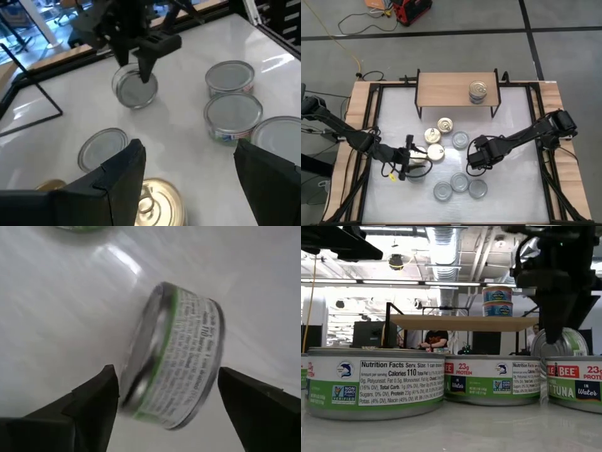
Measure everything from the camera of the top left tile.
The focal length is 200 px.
**Question:** Which side of the fingers is the gold pull-tab tin seen at x=159, y=202 on, and how far over?
**Answer:** left: 0.9 inches

**Question:** Range to the gold pull-tab tin seen at x=159, y=202?
**Answer:** 9.0 inches

